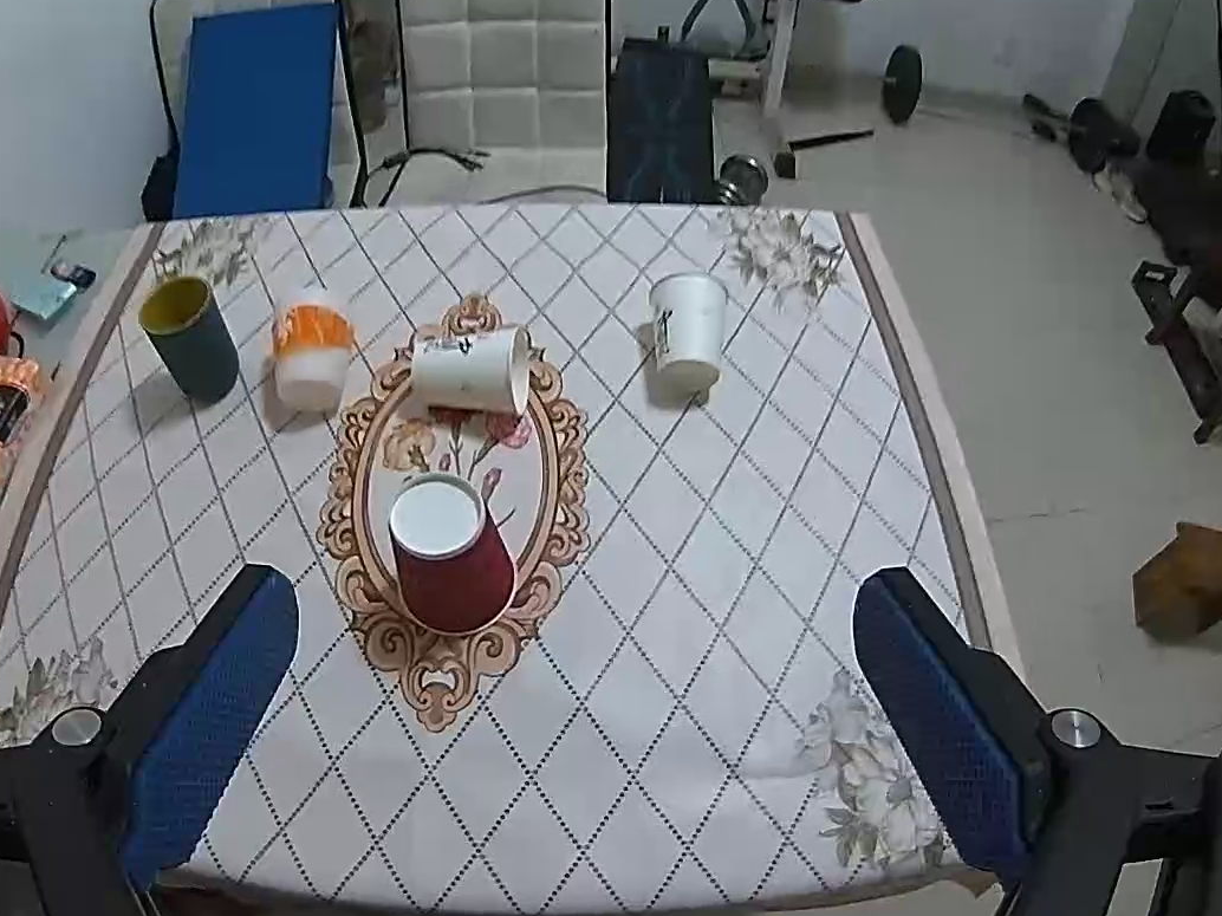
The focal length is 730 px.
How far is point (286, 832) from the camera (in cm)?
39.9
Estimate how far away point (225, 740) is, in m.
0.09
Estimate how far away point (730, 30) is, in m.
2.33
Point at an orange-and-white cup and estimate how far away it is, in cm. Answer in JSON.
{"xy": [312, 332], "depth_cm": 60.4}
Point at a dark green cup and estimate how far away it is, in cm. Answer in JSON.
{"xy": [180, 317], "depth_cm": 60.6}
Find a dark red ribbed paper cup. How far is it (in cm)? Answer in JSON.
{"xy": [456, 572], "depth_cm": 45.0}
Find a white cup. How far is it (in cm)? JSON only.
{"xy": [686, 306], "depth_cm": 63.9}
